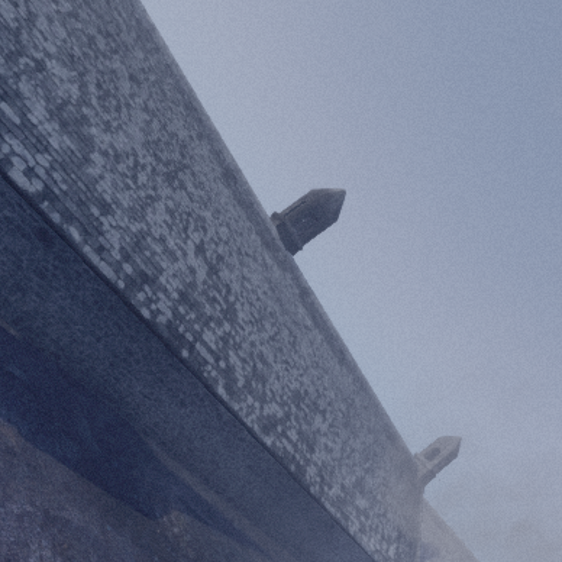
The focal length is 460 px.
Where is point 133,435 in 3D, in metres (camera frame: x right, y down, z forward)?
(-4.93, 5.27, 15.50)

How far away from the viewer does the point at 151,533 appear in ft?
38.2

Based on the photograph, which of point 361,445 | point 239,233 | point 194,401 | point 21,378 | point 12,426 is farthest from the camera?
point 361,445

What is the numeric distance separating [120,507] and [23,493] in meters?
3.20

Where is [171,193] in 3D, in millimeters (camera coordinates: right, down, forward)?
(-3779, -2959, 17114)

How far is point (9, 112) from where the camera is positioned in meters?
12.7

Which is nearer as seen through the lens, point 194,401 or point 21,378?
point 21,378

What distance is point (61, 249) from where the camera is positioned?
13.4 metres

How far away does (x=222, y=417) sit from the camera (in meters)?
17.4

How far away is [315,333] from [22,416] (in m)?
15.8

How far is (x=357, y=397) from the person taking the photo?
27199mm

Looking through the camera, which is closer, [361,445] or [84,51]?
[84,51]

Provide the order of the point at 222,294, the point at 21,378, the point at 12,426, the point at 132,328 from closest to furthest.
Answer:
the point at 12,426
the point at 21,378
the point at 132,328
the point at 222,294

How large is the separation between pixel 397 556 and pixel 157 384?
21773 mm

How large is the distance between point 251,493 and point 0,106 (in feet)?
52.7

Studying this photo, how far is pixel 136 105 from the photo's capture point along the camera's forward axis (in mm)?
16654

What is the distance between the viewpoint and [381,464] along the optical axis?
28.0 meters

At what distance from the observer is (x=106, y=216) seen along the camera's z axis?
47.3ft

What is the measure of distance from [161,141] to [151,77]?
2.29 m

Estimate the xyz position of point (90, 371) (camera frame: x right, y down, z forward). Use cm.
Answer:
(-597, 293, 1484)

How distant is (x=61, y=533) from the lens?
8749mm

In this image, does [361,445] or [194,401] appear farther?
[361,445]

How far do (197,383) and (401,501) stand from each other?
20896 millimetres
